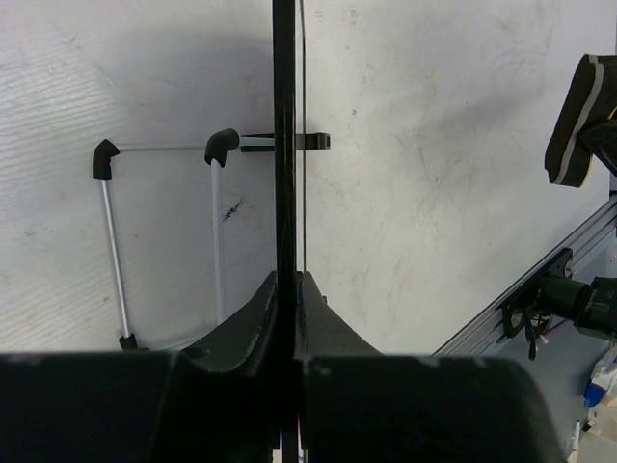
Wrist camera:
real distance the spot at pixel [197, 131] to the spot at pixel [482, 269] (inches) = 16.5
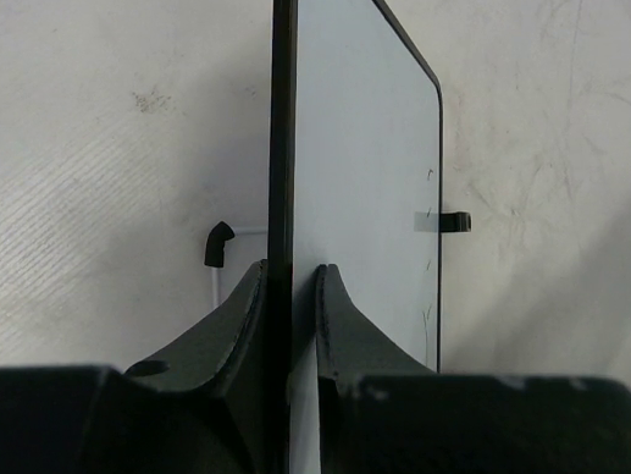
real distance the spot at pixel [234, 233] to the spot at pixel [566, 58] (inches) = 12.2
